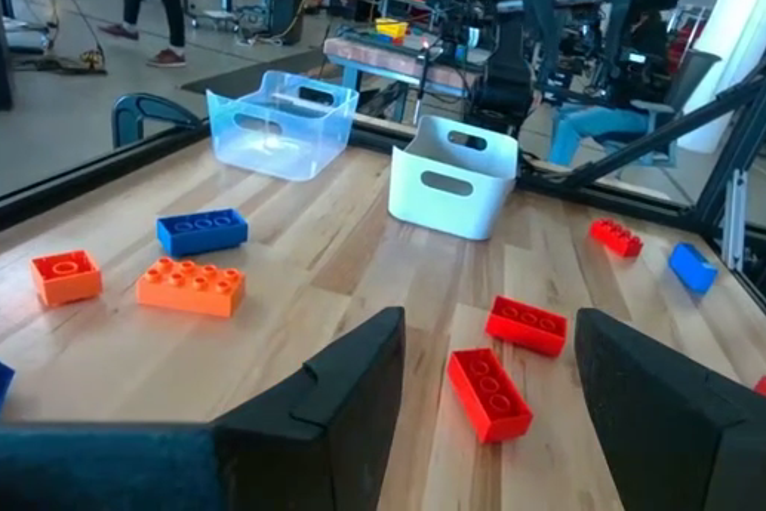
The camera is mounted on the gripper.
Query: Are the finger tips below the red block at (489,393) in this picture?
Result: no
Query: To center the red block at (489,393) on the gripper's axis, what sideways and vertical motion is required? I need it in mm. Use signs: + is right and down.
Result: [12, 139]
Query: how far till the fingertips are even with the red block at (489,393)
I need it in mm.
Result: 165
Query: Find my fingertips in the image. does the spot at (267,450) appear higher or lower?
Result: lower
